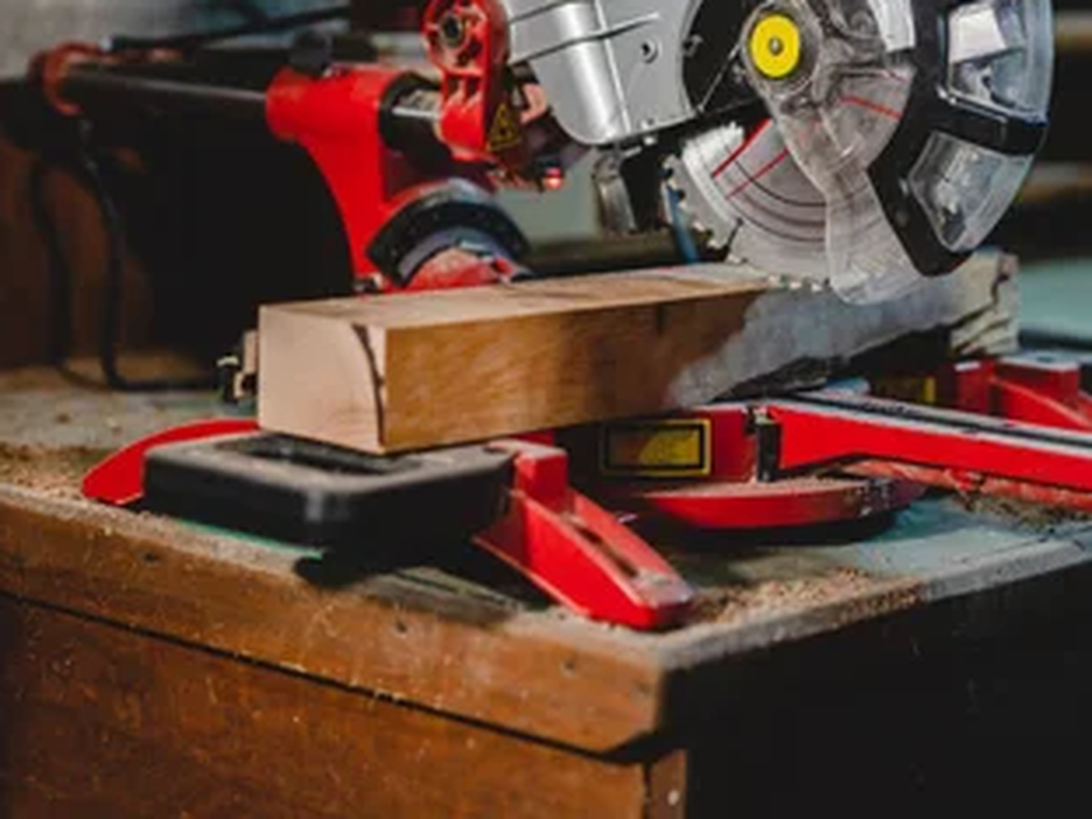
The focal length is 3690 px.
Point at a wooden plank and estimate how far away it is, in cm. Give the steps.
Pixel: (561, 351)
Endpoints: (260, 386), (988, 302)
Size in pixels = sqrt((988 - 260)**2 + (386 - 302)**2) = 733 px
Physical size ~ 36.9 cm
Distance = focal length * physical size / size in pixels = 3690 * 36.9 / 733 = 185.8 cm
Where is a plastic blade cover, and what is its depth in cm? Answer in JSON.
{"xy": [841, 99], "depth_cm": 185.9}
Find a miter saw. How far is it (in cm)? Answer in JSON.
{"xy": [687, 106], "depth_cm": 190.1}
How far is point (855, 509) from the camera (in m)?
1.94
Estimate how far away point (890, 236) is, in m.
1.86
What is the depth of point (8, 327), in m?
2.47
